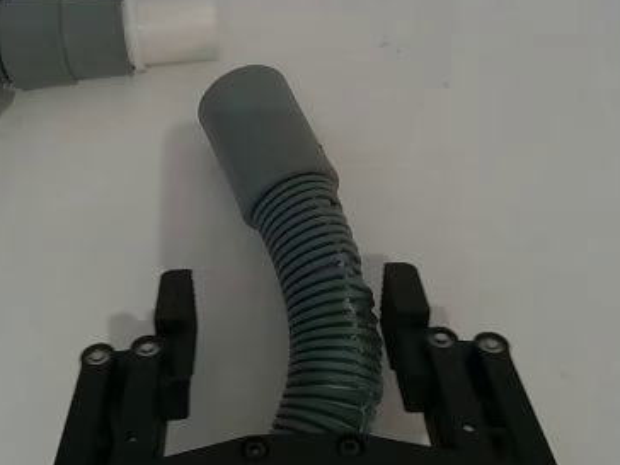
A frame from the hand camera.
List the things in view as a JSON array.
["grey corrugated hose with a smooth end", "grey and white pipe piece", "black gripper", "white surface"]
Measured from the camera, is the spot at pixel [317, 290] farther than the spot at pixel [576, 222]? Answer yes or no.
No.
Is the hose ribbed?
Yes, it is ribbed.
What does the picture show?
A black two-fingered gripper is over a grey ribbed hose on a white surface, with a grey and white pipe piece in the upper left.
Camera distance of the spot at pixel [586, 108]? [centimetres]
~19.8 cm.
